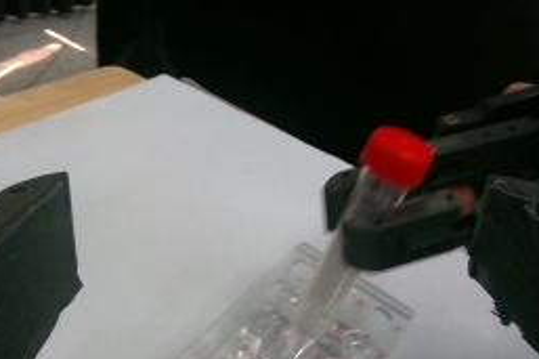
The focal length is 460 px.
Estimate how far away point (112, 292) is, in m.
0.324
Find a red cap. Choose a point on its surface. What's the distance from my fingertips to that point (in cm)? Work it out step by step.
Where the fingertips would meet: at (269, 209), depth: about 11.4 cm
Red cap: at (399, 152), depth: about 14.4 cm
Forward = object depth - fingertip depth = 14.4 - 11.4 = 3.0 cm
Right of the fingertips: about 4.4 cm
Down from the fingertips: about -1.6 cm
Total distance = sqrt(forward^2 + right^2 + down^2) = sqrt(3.0^2 + 4.4^2 + (-1.6)^2) = 5.6 cm
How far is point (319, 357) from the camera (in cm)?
30.3
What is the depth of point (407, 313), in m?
0.349
